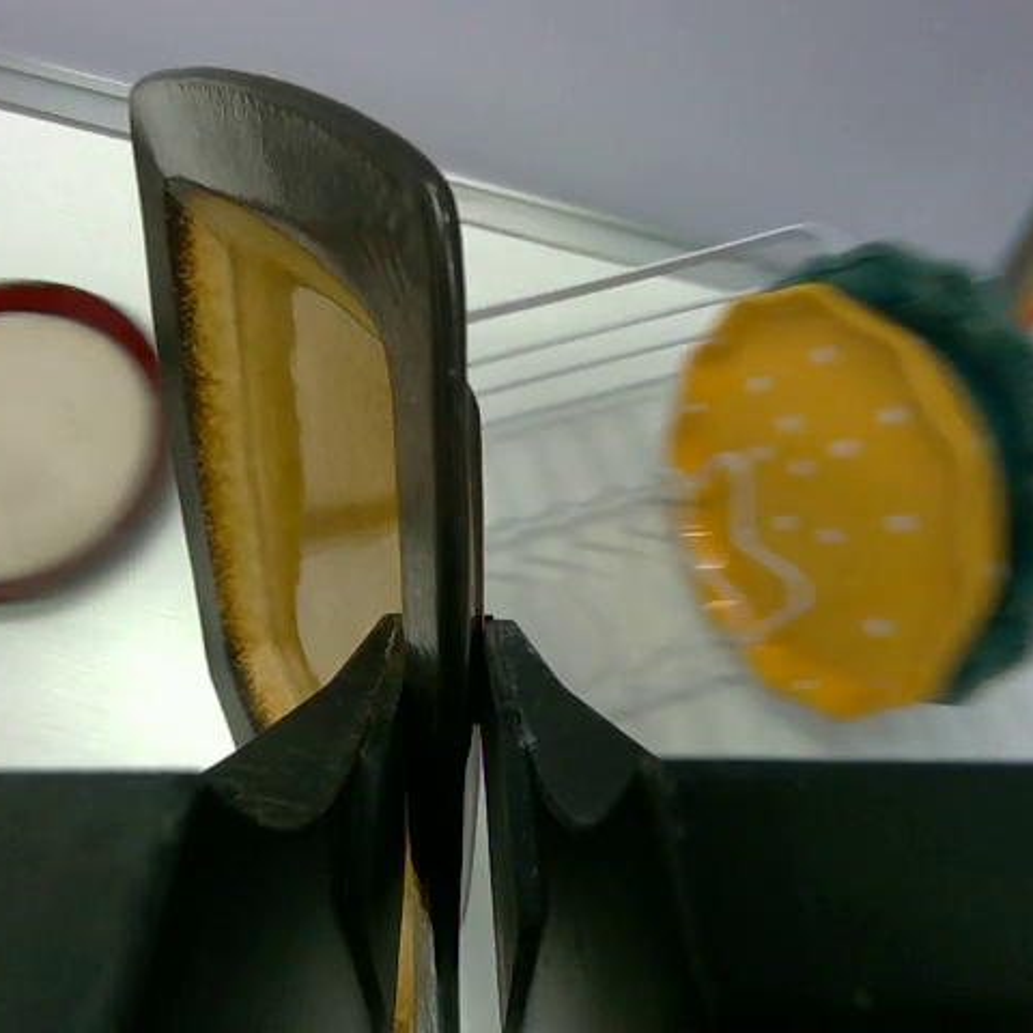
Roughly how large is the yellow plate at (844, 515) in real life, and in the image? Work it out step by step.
True size: about 18.4 cm
Edge pixels: (795, 287), (887, 707)
Size in pixels = sqrt((887 - 795)^2 + (707 - 287)^2) = 430 px
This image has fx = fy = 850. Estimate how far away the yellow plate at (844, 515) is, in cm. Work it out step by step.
Distance = focal length * true size / size in pixels = 850 * 18.4 / 430 = 36.4 cm
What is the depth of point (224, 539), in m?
0.224
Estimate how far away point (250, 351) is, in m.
0.186
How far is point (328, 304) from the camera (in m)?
0.154
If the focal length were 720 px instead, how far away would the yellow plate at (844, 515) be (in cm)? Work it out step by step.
Distance = focal length * true size / size in pixels = 720 * 18.4 / 430 = 30.8 cm
